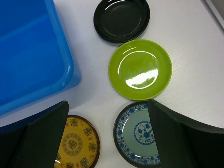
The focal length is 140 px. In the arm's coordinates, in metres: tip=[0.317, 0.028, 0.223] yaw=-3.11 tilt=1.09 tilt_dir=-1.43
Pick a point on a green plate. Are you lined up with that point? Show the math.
Green plate: pixel (140, 69)
Going straight down, the gripper lands at: (126, 108)
Error right in the picture ≈ 0.036 m
Error up in the picture ≈ 0.095 m
Picture right, in the arm's axes = (cos(yaw), sin(yaw)) = (cos(-3.11), sin(-3.11)) = (-1.000, -0.032)
Picture up, in the arm's axes = (-sin(yaw), cos(yaw)) = (0.032, -1.000)
Move = error right × picture right + error up × picture up = 0.036 × (-1.000, -0.032) + 0.095 × (0.032, -1.000) = (-0.033, -0.096) m
New position = tip + move = (0.317, 0.028) + (-0.033, -0.096) = (0.284, -0.068) m
Distance to move = √((-0.033)² + (-0.096)²) = 0.102 m
Lined up (within 0.02 m)? 0.102 ≥ 0.02, so no
